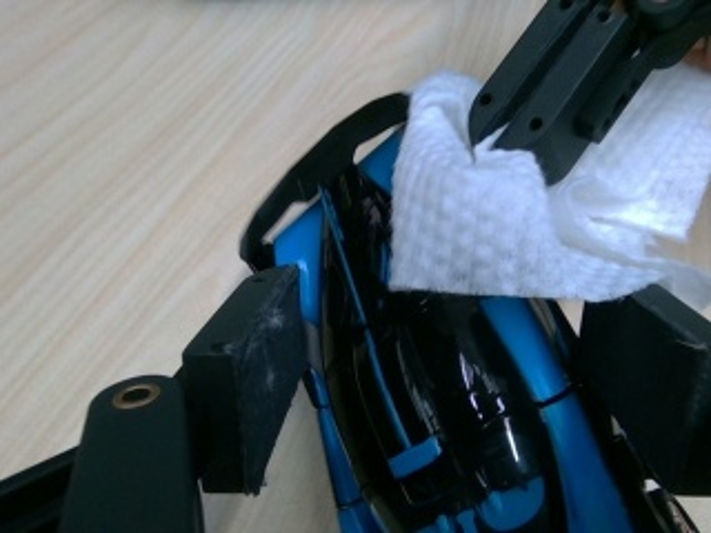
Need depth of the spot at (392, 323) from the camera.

9.0 cm

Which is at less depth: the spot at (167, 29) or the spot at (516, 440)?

The spot at (516, 440)

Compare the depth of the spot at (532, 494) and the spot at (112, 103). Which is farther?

The spot at (112, 103)

